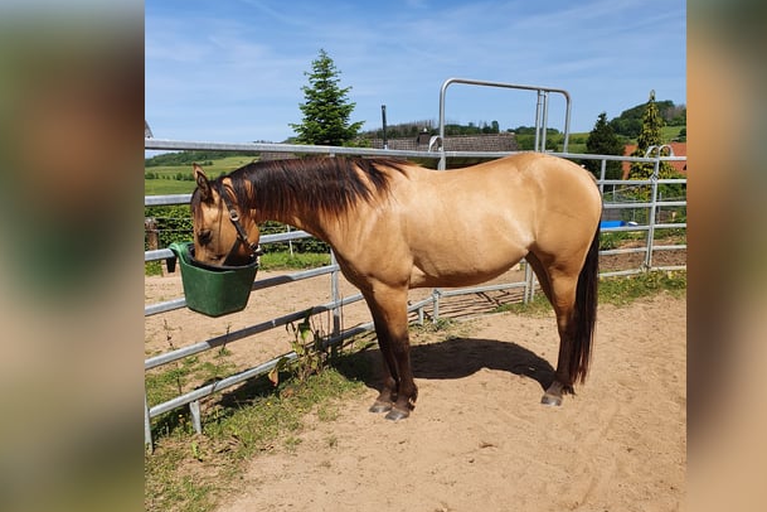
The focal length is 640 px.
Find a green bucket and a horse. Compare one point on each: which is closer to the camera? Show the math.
Green bucket: pixel (213, 283), depth: about 315.0 cm
Horse: pixel (425, 240), depth: about 364.5 cm
Depths: 315.0 < 364.5
Closer to the camera: green bucket
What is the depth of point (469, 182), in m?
3.721
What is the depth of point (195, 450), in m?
3.358
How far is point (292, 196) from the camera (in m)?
3.506
